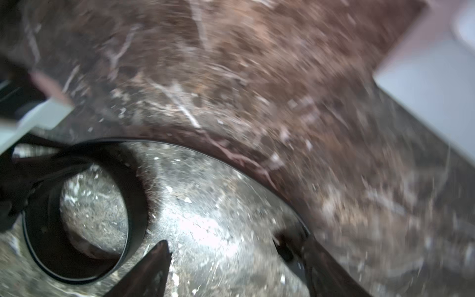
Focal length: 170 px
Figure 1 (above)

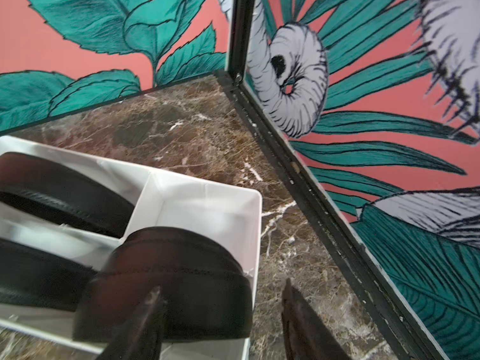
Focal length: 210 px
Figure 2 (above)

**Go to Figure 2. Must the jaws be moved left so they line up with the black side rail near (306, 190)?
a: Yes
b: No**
b

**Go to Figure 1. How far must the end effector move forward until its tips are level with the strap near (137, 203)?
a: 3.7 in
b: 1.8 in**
a

